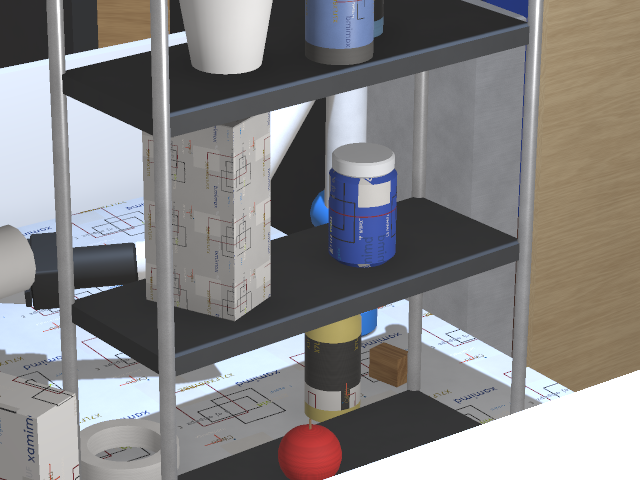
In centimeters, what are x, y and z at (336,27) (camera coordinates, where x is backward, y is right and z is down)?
(-192.5, 1.4, -18.6)

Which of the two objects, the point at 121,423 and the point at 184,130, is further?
the point at 121,423

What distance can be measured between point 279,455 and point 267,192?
0.967 feet

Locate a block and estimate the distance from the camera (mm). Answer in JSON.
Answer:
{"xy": [388, 364], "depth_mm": 2372}

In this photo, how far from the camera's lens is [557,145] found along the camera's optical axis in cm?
292.8

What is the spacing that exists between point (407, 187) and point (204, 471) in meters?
1.414

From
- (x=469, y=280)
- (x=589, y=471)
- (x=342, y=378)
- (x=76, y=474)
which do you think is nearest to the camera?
(x=589, y=471)

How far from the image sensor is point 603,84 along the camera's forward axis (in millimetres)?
2948

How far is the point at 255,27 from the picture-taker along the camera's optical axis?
1.900 metres

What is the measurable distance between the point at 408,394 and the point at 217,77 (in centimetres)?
54.5

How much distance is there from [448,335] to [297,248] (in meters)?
0.425

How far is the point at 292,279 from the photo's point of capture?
6.726 ft

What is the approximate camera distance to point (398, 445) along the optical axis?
2.214 m

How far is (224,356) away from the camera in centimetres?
193.0

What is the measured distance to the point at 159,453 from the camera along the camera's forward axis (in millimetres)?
2182

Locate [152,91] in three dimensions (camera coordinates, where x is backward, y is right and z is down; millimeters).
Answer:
(-1792, -136, -121)

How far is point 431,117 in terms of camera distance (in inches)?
134.80

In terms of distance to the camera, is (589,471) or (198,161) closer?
(589,471)

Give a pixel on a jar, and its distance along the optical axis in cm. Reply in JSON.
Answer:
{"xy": [362, 205], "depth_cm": 204.6}
